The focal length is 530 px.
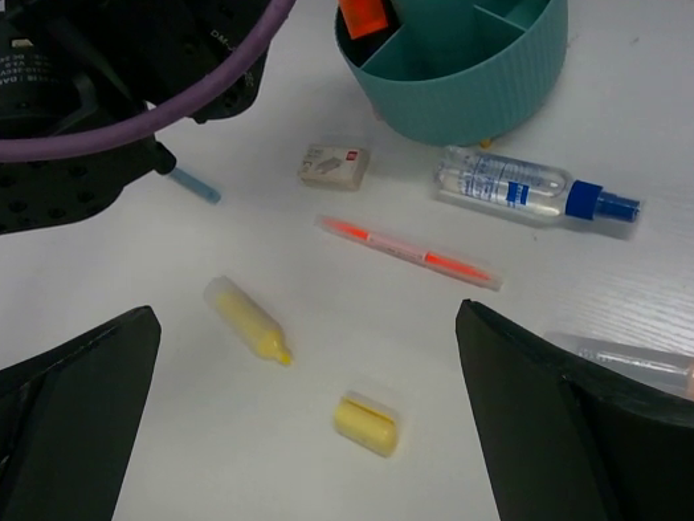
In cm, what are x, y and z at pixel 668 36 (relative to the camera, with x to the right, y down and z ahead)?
(22.1, -15.5, 36.3)

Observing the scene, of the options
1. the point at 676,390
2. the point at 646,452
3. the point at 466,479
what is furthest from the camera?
the point at 466,479

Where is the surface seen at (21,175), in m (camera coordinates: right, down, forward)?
(-0.116, -0.030, 0.180)

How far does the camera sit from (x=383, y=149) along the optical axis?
0.42 meters

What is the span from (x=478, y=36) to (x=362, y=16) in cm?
7.6

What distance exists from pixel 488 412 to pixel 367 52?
0.29 metres

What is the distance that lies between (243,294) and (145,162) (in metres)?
0.23

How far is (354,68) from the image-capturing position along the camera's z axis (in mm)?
338

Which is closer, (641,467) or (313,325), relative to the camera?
(641,467)

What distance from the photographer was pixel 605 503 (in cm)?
7.3

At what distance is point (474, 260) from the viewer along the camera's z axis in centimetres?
35.7

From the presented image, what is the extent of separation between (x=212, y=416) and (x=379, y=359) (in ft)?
0.45

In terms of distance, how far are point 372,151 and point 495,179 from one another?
115 millimetres

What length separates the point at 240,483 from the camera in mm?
362

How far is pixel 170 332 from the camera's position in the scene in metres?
0.44

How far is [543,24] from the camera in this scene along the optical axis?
0.30 m

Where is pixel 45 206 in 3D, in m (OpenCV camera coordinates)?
(-0.117, -0.021, 0.196)

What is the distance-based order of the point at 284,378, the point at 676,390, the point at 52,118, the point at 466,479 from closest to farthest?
the point at 52,118
the point at 676,390
the point at 466,479
the point at 284,378

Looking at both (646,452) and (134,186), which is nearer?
(646,452)

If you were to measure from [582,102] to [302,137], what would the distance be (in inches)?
8.83

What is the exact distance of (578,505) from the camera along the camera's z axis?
3.22 inches

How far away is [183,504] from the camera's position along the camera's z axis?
1.225 ft

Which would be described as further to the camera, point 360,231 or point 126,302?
point 126,302
